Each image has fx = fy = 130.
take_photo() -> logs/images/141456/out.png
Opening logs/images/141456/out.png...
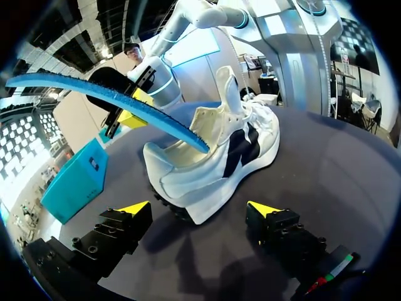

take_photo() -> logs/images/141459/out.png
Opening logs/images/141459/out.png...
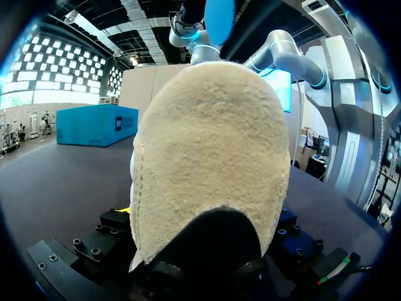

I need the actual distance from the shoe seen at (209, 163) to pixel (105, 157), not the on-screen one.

About 322 millimetres

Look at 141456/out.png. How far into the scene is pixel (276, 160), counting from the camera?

About 215 millimetres

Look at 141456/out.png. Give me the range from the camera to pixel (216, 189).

About 172 millimetres

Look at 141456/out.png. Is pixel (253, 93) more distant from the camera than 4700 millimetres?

No

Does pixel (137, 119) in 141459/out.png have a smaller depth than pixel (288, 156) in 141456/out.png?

No

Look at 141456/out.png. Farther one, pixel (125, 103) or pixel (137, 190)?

Pixel (137, 190)

